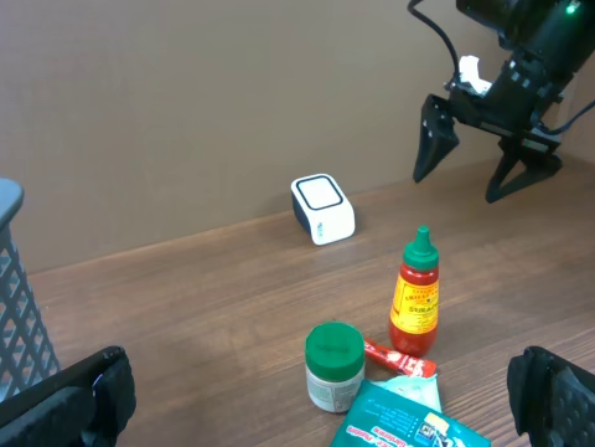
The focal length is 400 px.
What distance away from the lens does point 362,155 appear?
2.837ft

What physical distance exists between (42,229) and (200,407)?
1.431ft

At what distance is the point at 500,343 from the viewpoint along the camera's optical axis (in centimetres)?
51.4

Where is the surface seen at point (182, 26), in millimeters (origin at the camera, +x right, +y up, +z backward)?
(-176, 303, -632)

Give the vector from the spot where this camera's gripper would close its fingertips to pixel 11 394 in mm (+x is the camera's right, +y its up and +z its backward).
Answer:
(-236, -103, -243)

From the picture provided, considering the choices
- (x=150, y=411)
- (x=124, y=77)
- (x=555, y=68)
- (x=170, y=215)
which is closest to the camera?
(x=555, y=68)

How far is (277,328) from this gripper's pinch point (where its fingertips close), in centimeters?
49.2

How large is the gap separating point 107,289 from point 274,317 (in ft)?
0.95

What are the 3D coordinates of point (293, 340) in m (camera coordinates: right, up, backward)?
(-0.005, -0.160, -0.550)

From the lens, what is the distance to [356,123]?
822mm

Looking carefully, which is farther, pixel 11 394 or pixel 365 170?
pixel 365 170

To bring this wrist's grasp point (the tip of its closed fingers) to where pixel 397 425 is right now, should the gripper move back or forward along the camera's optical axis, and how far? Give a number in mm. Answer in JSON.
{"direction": "forward", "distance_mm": 288}

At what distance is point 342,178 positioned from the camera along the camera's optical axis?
2.860 feet

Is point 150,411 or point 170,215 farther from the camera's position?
point 170,215

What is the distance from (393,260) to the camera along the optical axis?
0.68 metres

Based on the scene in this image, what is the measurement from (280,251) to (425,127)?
401mm

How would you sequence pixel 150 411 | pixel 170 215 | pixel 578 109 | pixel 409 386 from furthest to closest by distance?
pixel 578 109 → pixel 170 215 → pixel 150 411 → pixel 409 386

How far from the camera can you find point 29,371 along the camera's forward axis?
0.38 meters

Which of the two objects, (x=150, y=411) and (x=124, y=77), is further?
(x=124, y=77)

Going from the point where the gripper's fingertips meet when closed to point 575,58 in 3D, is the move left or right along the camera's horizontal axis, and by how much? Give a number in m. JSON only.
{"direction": "right", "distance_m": 0.223}

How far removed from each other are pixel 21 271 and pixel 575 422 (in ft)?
1.44

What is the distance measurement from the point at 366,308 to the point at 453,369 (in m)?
0.15

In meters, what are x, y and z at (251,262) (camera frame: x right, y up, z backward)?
(-0.079, -0.068, -0.707)

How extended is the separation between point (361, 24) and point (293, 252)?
17.10 inches

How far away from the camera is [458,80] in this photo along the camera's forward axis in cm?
41.6

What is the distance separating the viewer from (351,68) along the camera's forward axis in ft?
2.50

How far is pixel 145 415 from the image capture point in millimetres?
474
